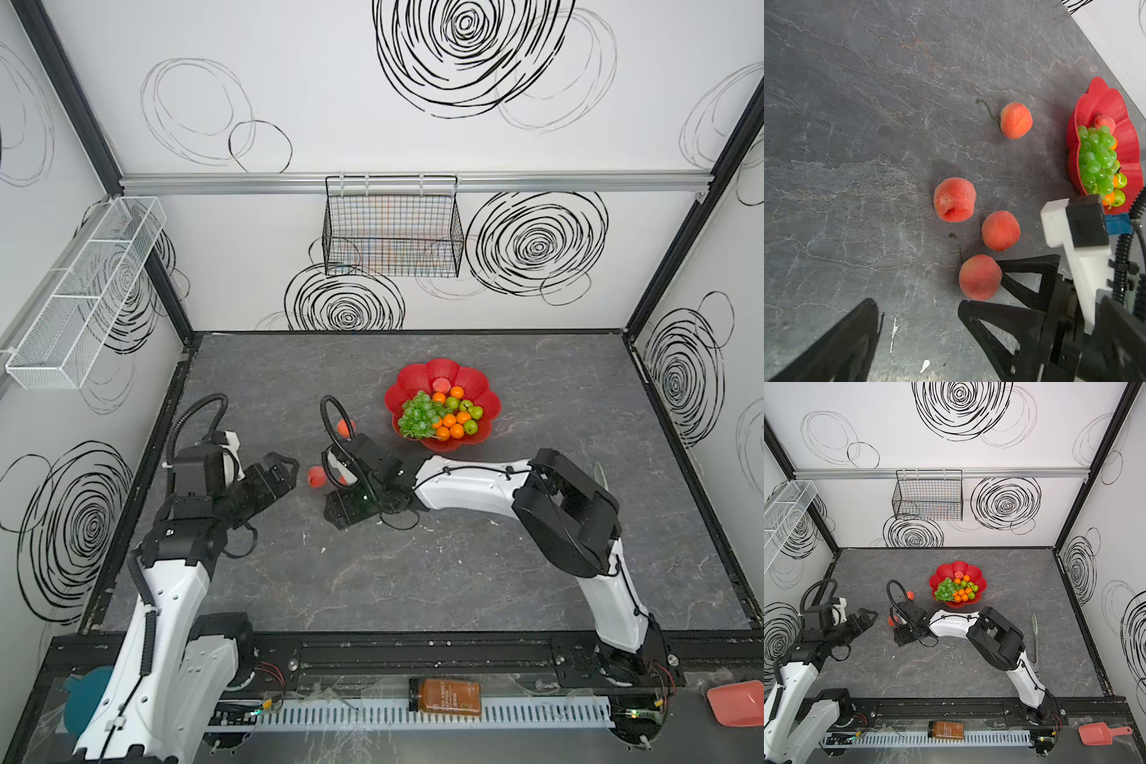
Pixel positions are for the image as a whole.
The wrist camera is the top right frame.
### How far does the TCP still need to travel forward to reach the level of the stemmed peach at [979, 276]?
102 mm

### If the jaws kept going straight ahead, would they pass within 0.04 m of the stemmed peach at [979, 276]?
no

